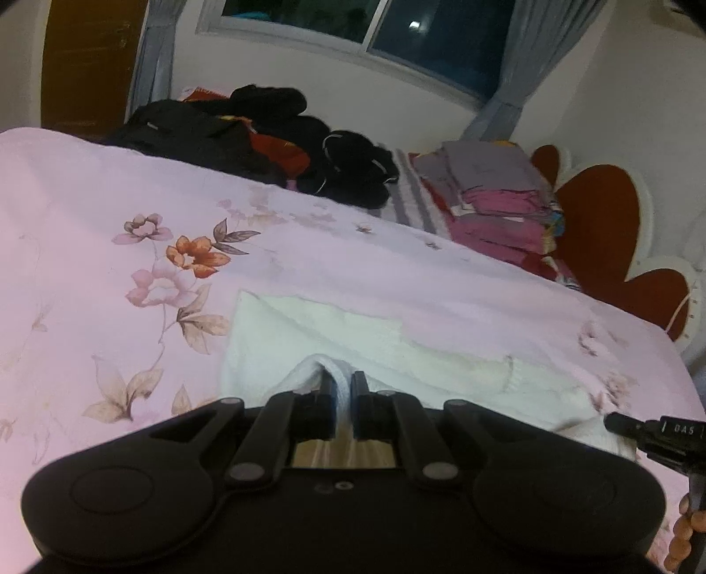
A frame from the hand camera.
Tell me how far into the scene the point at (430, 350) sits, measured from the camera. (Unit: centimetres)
30 centimetres
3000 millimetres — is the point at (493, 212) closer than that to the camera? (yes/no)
Yes
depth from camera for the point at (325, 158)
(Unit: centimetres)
104 centimetres
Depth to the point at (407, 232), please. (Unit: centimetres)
46 centimetres
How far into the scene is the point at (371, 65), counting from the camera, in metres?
1.42 metres
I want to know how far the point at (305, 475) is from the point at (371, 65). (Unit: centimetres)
186 centimetres
